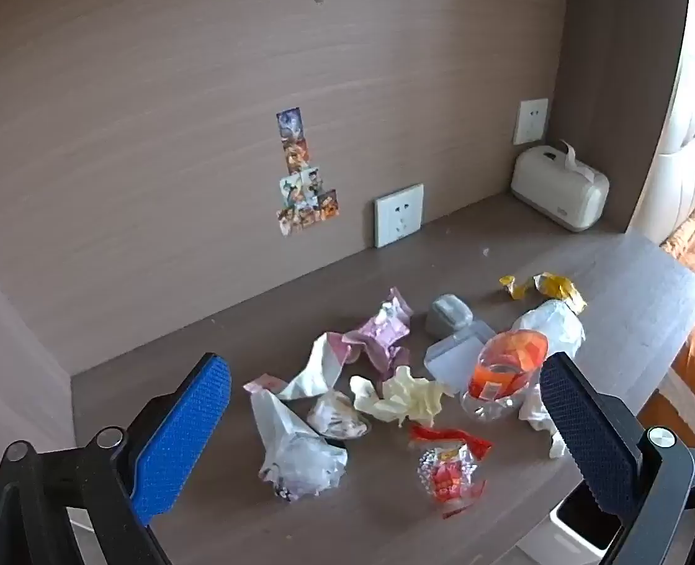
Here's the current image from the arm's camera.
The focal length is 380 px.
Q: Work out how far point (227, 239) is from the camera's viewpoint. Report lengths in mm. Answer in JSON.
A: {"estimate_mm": 452}
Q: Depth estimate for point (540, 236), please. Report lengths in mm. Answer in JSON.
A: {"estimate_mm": 577}
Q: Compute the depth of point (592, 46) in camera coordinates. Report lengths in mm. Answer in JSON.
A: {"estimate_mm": 457}
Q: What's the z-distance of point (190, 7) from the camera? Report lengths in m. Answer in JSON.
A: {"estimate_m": 0.263}
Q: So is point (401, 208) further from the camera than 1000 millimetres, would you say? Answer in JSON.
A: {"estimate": false}
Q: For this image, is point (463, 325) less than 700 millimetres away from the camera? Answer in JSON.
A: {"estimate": true}
